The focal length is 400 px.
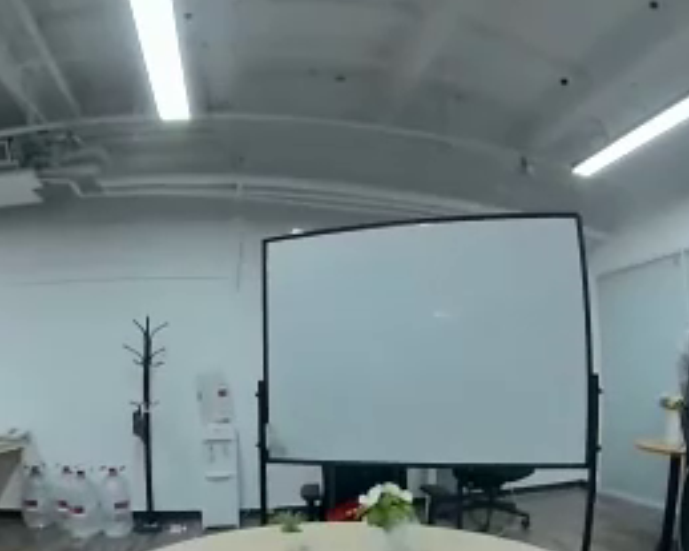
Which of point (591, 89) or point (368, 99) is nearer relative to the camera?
point (591, 89)

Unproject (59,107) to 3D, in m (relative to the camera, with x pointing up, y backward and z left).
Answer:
(1.619, -3.113, 2.373)

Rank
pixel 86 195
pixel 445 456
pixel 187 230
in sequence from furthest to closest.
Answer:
pixel 187 230 > pixel 86 195 > pixel 445 456

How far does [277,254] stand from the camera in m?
1.612

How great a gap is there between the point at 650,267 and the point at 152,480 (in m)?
5.051

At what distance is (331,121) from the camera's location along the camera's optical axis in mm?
2917

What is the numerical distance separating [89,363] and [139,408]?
631 millimetres

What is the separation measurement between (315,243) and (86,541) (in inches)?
106.24

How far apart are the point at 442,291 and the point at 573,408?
23.98 inches

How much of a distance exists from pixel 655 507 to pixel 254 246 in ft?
14.951

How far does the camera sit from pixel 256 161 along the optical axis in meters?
3.698

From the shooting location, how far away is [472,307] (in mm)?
1403

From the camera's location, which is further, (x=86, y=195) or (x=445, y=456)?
(x=86, y=195)

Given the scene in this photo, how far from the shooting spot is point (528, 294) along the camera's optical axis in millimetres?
1376

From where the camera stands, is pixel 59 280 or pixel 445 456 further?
pixel 59 280

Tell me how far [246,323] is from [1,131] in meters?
2.410

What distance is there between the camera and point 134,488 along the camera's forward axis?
2.668 m

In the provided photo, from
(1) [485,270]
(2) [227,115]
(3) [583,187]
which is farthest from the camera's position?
(3) [583,187]

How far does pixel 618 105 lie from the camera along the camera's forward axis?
336.4 centimetres

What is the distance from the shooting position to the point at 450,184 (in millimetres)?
4042

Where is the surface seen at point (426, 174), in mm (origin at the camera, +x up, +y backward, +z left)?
(986, -4016, -786)

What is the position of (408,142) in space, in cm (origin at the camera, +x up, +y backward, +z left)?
(128.1, -398.5, -60.5)

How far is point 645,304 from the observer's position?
365.4cm
